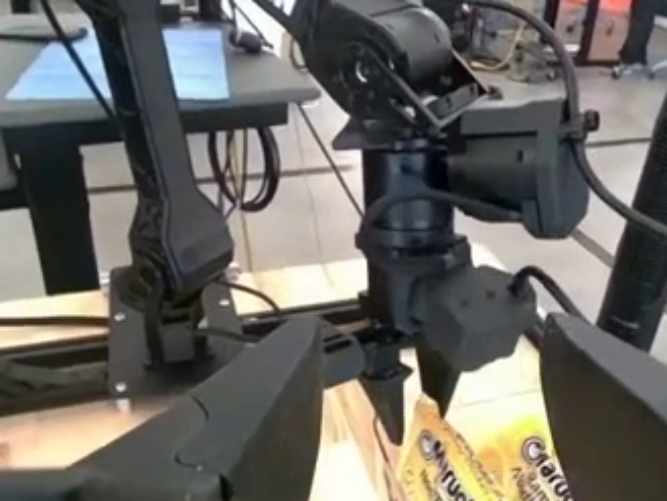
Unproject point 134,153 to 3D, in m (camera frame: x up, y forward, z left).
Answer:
(0.080, 0.543, 0.161)

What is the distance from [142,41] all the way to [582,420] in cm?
48.4

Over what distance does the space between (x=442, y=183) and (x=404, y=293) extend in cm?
7.2

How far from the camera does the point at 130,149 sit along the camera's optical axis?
54.4 centimetres

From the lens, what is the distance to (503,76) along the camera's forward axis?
14.490 ft

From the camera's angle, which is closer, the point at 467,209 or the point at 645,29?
the point at 467,209

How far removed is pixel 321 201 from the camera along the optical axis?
2.687 metres

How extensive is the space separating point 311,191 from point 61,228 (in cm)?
183.8

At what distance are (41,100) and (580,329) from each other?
920 mm

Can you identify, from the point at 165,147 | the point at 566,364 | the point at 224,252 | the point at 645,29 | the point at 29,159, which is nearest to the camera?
the point at 566,364

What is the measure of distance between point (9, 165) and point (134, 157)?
1.444 feet

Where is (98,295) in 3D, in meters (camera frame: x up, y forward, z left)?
(-0.049, 0.752, 0.262)

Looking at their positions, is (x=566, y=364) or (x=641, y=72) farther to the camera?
(x=641, y=72)

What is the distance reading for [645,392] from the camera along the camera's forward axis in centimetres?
7.3

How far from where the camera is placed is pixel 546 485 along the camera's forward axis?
44.6cm

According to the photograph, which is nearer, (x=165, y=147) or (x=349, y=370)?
(x=349, y=370)

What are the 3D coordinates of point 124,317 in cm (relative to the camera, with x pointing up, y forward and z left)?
(-6.7, 67.2, 20.8)

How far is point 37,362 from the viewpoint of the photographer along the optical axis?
2.073 ft

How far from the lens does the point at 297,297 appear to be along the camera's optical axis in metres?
0.754

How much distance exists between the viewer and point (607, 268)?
2.386 metres

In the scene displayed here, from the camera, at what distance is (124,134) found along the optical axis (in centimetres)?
54.1

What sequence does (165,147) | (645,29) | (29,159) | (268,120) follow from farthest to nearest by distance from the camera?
(645,29)
(268,120)
(29,159)
(165,147)

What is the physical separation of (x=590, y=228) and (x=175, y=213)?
2423mm
